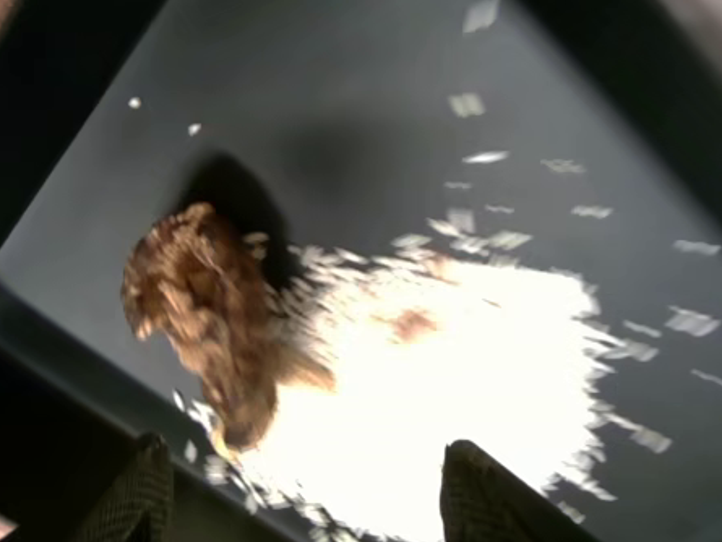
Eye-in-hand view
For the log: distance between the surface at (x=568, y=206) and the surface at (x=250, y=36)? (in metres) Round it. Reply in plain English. The Euclidean distance from the surface at (x=568, y=206) to the surface at (x=250, y=36) measures 0.09 metres.
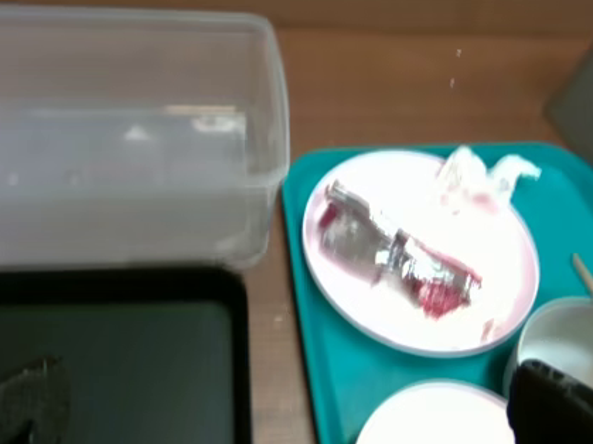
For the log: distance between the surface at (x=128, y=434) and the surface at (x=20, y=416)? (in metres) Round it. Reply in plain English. The Euclidean distance from the surface at (x=128, y=434) to the surface at (x=20, y=416) measures 0.23 metres.
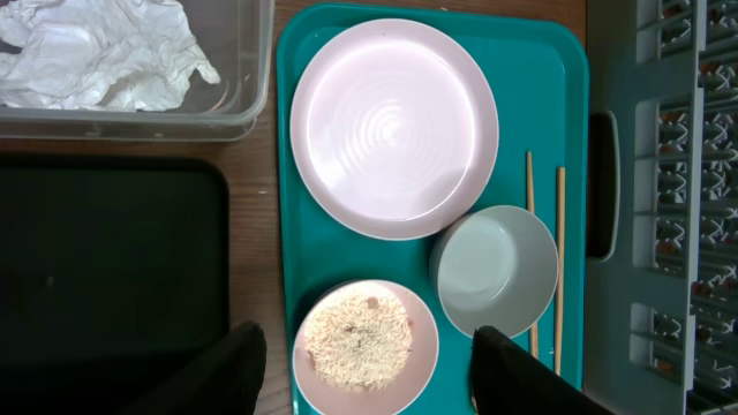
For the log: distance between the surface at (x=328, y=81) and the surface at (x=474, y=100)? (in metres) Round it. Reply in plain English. The Euclidean distance from the surface at (x=328, y=81) to the surface at (x=474, y=100) measures 0.13 metres.
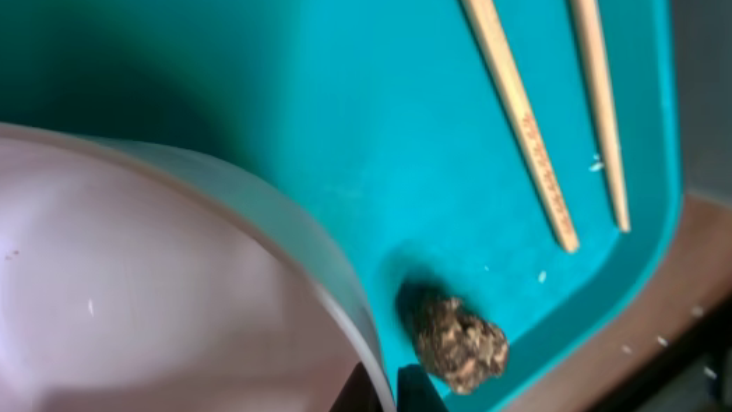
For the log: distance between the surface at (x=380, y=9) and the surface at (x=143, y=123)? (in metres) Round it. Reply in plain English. The Euclidean distance from the surface at (x=380, y=9) to the surface at (x=143, y=123) measures 0.06 metres.
